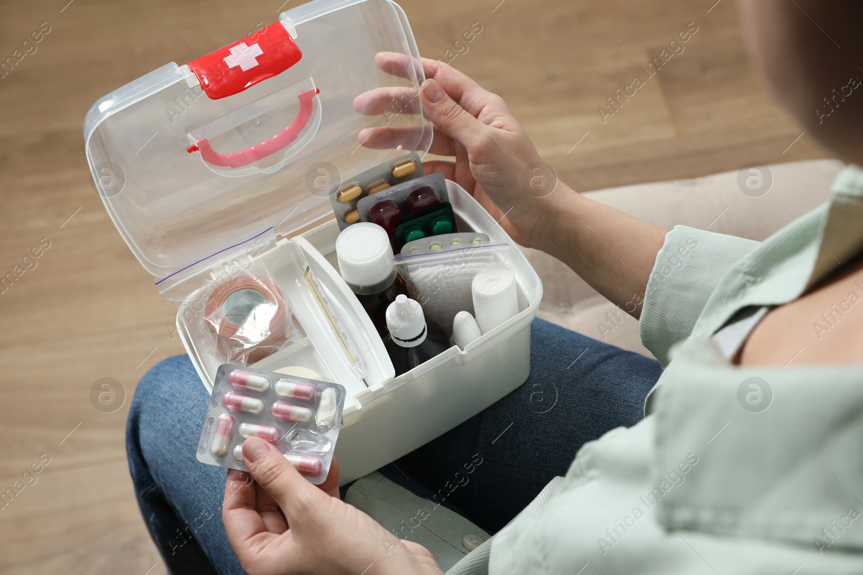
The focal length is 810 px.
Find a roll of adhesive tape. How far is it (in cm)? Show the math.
Position in the image: (248, 317)
Edges: (235, 277), (260, 359)
Apparent size = √((260 - 235)² + (359 - 277)²) = 86 px
Physical size ≈ 5.9 cm
Depth = focal length · physical size / apparent size = 810 · 5.9 / 86 = 55.6 cm
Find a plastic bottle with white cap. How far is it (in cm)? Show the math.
Position in the image: (369, 270)
Edges: (356, 223), (386, 336)
Apparent size = √((386 - 356)² + (336 - 223)²) = 117 px
Physical size ≈ 7.8 cm
Depth = focal length · physical size / apparent size = 810 · 7.8 / 117 = 54.0 cm
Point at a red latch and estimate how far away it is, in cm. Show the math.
Position in the image: (246, 62)
Edges: (199, 81), (295, 42)
Apparent size = √((295 - 199)² + (81 - 42)²) = 104 px
Physical size ≈ 6.9 cm
Depth = focal length · physical size / apparent size = 810 · 6.9 / 104 = 53.7 cm
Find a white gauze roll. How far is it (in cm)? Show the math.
Position in the image: (494, 297)
Edges: (487, 333), (500, 264)
Apparent size = √((500 - 487)² + (333 - 264)²) = 70 px
Physical size ≈ 4.6 cm
Depth = focal length · physical size / apparent size = 810 · 4.6 / 70 = 53.2 cm
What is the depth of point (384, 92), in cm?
61.7
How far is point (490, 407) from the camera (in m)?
0.601
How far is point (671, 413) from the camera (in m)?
0.382
